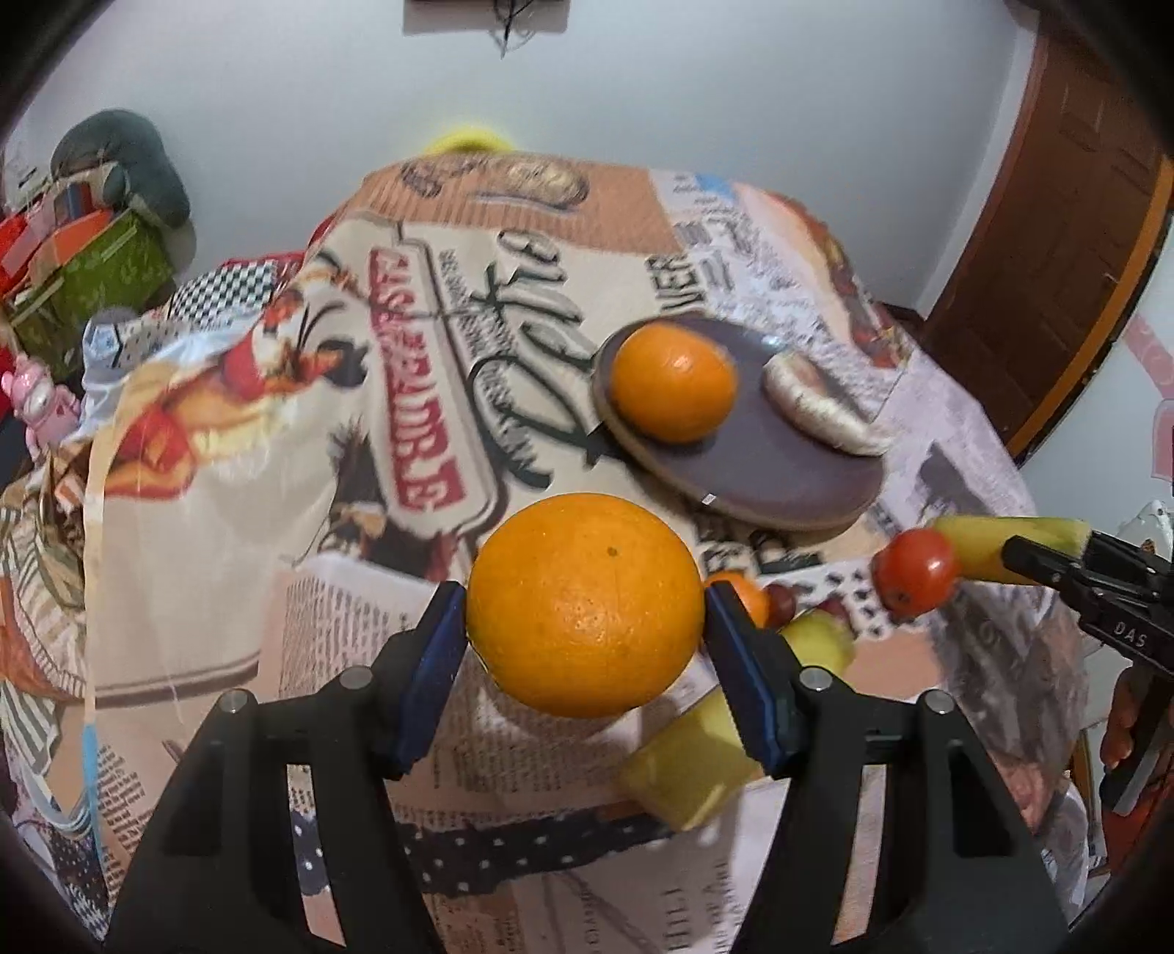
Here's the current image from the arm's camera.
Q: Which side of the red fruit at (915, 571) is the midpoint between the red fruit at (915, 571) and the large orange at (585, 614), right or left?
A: Left.
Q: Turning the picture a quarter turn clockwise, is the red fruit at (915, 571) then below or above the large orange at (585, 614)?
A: Below.
